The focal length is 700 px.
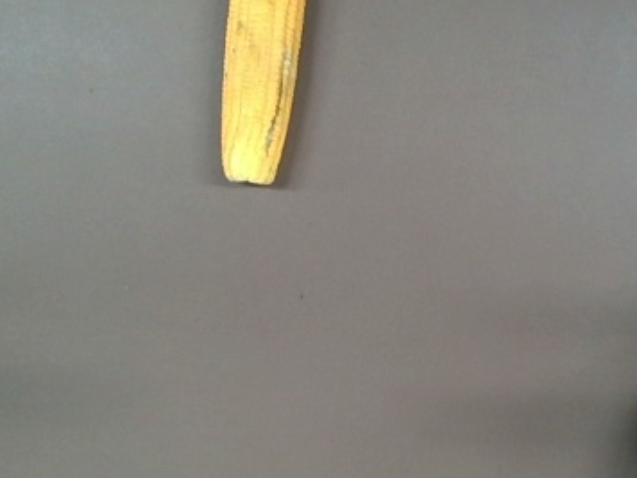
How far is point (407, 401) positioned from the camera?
54.6cm

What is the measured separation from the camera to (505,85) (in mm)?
511

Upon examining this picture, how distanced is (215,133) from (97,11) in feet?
0.380

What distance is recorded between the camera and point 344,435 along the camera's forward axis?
55.2 centimetres

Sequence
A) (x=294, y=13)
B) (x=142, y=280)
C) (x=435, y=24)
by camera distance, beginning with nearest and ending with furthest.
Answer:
(x=294, y=13) < (x=435, y=24) < (x=142, y=280)

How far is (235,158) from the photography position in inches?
19.30

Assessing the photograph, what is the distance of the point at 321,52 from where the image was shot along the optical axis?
516 mm

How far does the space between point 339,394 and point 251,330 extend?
8.7cm

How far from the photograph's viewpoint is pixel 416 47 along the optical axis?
1.680ft

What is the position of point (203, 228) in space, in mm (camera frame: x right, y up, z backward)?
(-86, 7, -537)

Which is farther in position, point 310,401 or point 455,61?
point 310,401

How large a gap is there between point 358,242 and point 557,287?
0.524 ft

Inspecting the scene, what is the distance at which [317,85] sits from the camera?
519 mm

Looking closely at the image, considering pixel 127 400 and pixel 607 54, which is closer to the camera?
pixel 607 54

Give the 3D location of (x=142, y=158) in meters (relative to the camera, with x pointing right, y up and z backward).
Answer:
(-0.129, 0.058, -0.533)

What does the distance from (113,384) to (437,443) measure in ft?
0.865

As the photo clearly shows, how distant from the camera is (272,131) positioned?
48.6 cm

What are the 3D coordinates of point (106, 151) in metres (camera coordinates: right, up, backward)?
(-0.154, 0.063, -0.534)

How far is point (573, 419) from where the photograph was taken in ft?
1.771

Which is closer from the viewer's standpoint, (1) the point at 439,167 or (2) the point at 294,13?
(2) the point at 294,13

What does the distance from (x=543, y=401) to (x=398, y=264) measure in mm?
165

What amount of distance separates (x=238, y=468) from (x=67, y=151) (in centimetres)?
27.8

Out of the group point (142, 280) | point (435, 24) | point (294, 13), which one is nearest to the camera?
point (294, 13)
